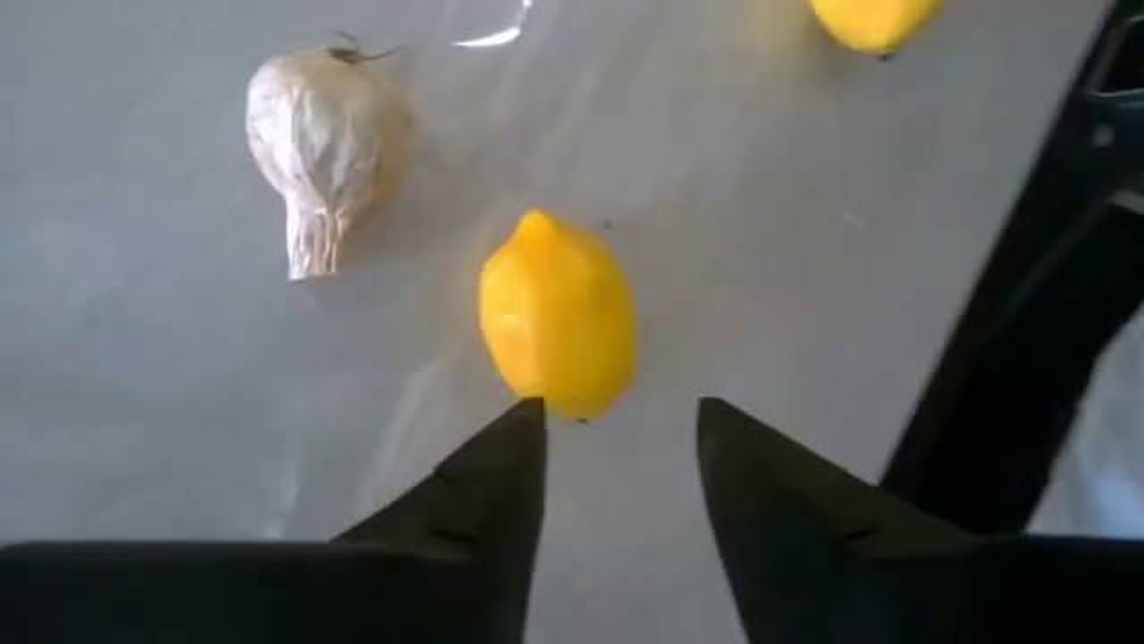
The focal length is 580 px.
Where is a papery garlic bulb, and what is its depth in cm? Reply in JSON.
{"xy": [324, 140], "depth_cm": 15.2}
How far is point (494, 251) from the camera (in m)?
0.208
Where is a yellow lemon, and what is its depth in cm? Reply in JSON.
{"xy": [558, 317], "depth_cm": 17.4}
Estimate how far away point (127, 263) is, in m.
0.174
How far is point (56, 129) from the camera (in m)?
0.164
